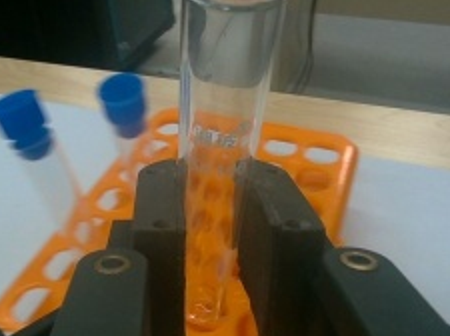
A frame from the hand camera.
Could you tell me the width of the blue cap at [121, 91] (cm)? The blue cap at [121, 91]: about 1.4 cm.
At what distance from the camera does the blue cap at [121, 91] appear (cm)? I'd say 15.0 cm.
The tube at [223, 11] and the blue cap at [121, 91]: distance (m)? About 0.092 m.
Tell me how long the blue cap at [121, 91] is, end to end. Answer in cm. Maybe 2.2 cm.
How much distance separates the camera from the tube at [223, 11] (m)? It's 0.062 m away.
